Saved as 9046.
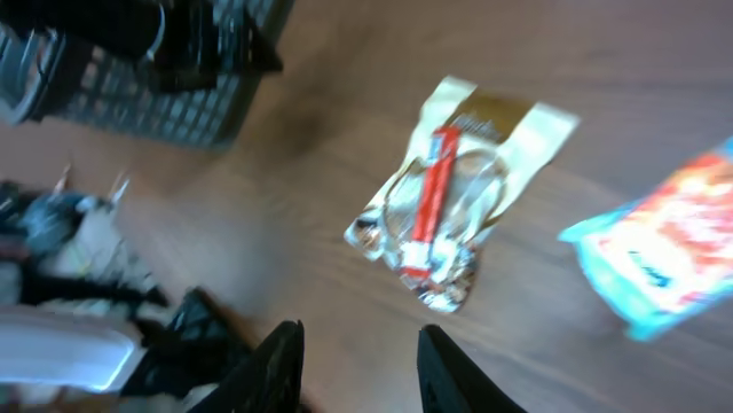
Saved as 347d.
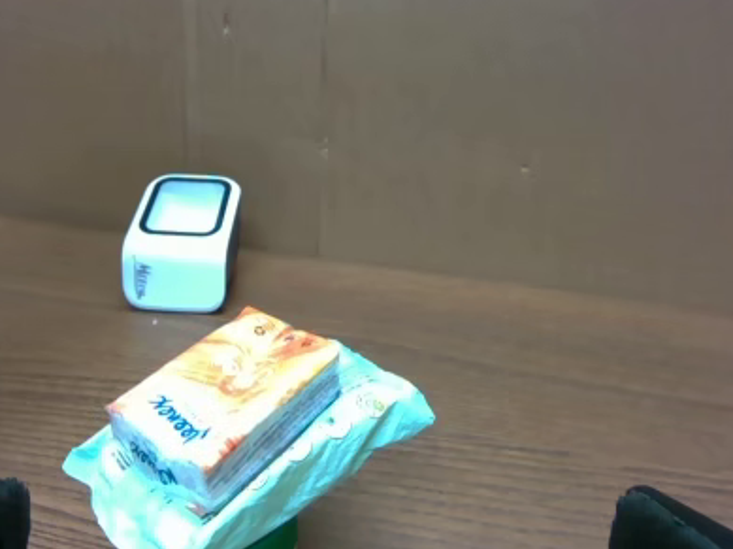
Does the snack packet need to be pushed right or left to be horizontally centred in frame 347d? right
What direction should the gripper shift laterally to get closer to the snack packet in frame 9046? right
